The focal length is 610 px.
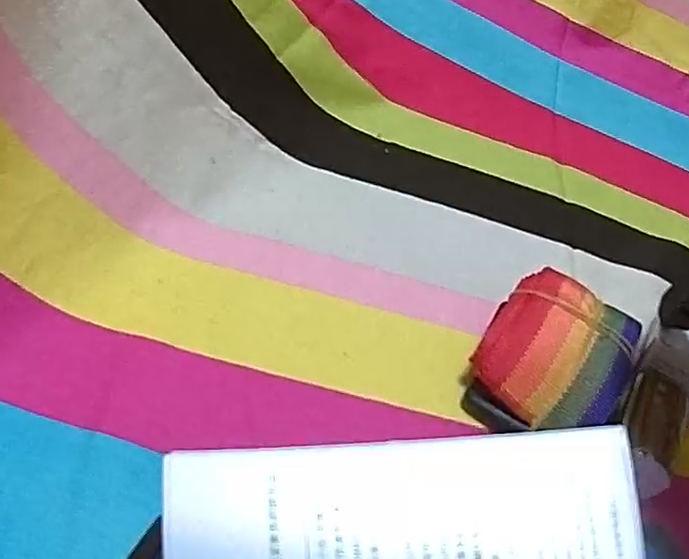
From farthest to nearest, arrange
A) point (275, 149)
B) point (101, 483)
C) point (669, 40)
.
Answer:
point (669, 40), point (275, 149), point (101, 483)

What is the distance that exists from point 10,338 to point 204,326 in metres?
0.075

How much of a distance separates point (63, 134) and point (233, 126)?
89 mm

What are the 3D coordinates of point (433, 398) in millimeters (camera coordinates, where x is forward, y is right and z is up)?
(228, 34, -45)

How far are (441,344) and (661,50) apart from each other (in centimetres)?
38.2

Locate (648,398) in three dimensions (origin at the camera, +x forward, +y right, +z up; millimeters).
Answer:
(217, 119, -44)

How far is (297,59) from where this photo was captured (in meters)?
0.322

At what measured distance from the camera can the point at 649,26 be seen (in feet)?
1.469

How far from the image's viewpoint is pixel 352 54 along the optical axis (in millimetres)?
359

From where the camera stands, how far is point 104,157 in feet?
0.780

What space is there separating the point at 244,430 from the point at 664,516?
0.553 ft

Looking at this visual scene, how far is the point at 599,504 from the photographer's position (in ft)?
0.306

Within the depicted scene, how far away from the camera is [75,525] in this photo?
0.168 meters

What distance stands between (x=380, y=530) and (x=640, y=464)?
0.151 m

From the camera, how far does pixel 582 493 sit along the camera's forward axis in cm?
9.4

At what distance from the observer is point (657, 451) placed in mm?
201

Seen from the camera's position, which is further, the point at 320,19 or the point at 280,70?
the point at 320,19

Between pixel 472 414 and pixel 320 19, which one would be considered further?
pixel 320 19

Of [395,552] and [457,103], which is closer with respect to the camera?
[395,552]

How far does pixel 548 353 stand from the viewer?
213 mm

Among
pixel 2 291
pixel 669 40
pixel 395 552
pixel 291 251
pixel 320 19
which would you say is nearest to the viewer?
pixel 395 552

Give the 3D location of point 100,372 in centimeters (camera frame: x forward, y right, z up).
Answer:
(20.5, -8.7, -3.1)

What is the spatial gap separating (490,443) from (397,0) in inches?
15.03
